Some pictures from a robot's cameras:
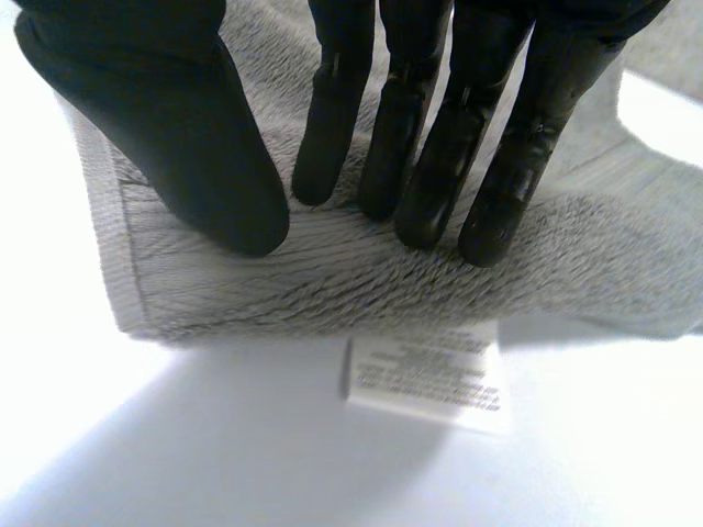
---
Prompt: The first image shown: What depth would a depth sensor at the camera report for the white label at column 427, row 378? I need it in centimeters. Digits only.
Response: 12.1

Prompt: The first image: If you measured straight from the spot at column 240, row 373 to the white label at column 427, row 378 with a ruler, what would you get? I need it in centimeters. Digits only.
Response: 5.1

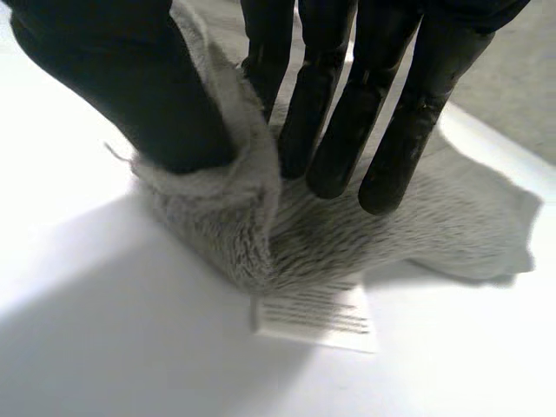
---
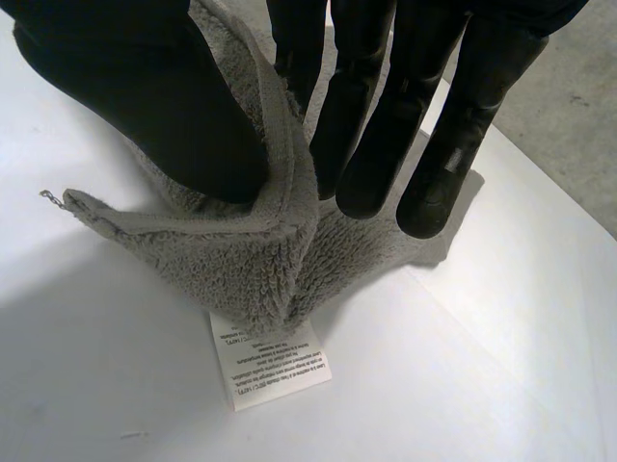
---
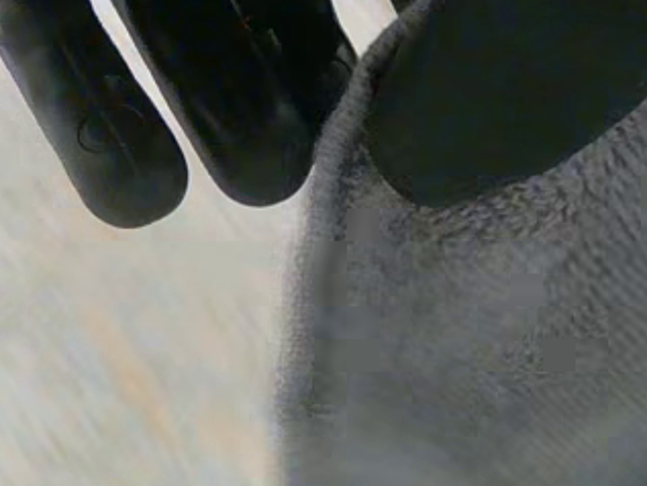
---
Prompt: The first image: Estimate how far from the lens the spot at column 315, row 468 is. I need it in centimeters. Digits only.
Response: 10.1

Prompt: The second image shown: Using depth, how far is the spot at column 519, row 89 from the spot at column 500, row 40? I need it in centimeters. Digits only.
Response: 9.2

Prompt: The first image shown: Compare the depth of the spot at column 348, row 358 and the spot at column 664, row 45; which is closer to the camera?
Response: spot at column 348, row 358

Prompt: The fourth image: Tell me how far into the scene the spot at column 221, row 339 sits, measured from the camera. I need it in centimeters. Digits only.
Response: 58.0

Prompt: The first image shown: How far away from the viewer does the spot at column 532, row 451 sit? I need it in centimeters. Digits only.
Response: 11.6

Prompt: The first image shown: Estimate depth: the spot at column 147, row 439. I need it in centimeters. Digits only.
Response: 9.7

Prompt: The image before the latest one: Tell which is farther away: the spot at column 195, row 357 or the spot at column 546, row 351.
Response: spot at column 546, row 351

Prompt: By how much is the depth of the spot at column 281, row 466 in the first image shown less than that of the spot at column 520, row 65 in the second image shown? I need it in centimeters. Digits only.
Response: 48.5

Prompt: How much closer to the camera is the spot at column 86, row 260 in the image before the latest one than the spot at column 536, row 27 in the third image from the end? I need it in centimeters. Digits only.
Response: 42.5

